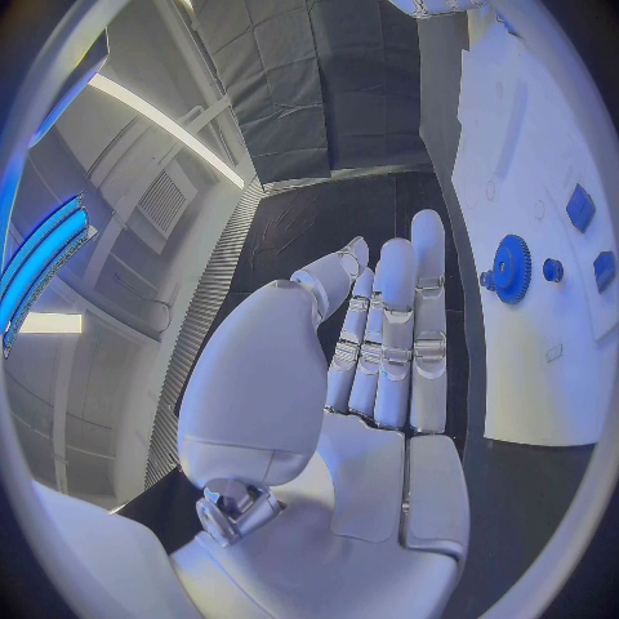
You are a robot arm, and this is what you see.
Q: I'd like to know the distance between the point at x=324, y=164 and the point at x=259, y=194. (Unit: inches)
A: approx 26.4 in
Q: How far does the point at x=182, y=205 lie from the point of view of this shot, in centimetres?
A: Somewhere near 145.2 cm.
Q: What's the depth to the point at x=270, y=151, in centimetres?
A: The depth is 101.8 cm.
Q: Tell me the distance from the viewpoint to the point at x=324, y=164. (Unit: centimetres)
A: The point at x=324, y=164 sits about 103.3 cm away.
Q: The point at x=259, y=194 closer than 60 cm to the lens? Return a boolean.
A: False
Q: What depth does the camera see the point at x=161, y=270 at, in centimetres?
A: Maybe 136.0 cm.
